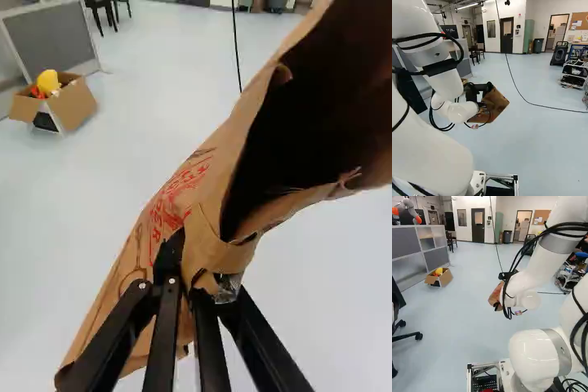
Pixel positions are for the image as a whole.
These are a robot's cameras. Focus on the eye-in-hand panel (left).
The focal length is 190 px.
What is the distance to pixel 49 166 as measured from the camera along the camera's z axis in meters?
1.321

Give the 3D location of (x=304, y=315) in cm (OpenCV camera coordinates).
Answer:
(46.6, 51.5, 83.9)

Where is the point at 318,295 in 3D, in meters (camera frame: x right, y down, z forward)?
(0.557, 0.456, 0.897)

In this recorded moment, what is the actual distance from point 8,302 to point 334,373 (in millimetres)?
1361

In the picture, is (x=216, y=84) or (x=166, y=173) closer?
(x=166, y=173)

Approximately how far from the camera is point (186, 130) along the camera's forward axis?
1.669 meters

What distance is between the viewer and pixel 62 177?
1264mm

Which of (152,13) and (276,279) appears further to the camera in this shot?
(152,13)

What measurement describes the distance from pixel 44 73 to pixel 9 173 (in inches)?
27.66

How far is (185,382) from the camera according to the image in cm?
66.7

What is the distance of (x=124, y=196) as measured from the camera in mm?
1193

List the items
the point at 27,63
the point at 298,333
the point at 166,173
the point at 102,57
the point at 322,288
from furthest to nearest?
the point at 102,57
the point at 27,63
the point at 166,173
the point at 322,288
the point at 298,333

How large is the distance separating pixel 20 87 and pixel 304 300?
261.7 centimetres

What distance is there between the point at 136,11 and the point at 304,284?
6.861 m

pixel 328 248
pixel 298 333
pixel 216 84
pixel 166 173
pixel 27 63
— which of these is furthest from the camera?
pixel 216 84

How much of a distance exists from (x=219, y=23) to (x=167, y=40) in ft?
5.931

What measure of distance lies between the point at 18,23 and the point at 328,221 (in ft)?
8.600

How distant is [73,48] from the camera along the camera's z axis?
193.2cm

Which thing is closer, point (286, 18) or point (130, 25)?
point (130, 25)

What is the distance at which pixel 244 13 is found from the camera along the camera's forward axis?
531.8 centimetres

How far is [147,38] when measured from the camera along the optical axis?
3386 mm

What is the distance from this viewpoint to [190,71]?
2.510 m

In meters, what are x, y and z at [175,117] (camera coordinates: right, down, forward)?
(-0.198, -0.718, 1.801)
